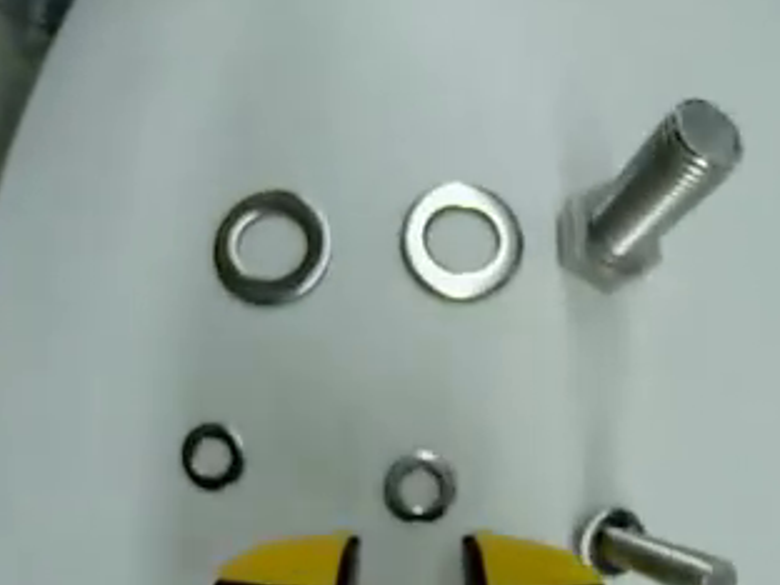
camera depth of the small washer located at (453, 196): 0.155 metres
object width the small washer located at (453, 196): 0.034 metres
